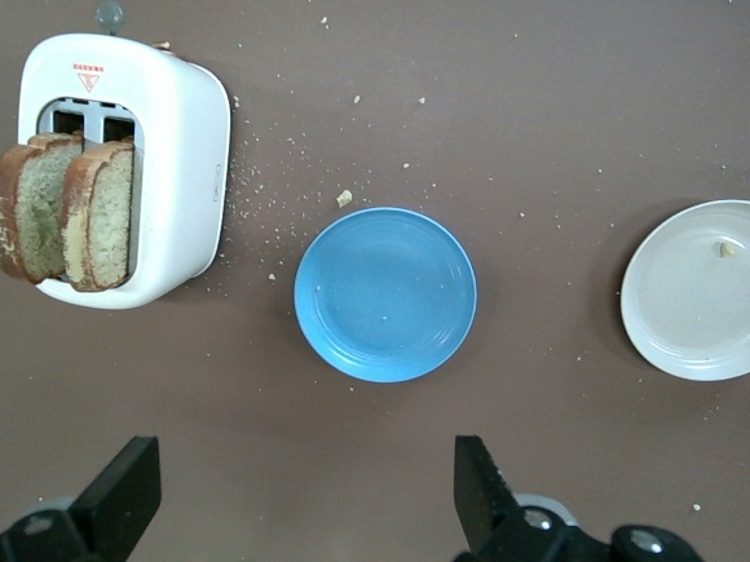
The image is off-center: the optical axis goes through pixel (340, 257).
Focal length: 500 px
[request] Please determine the vector pointing from the gripper's fingertips to the toast slice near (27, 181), with components in cm along the camera axes (x right, y forward, z up).
[reply] (-20.5, 17.9, 11.5)
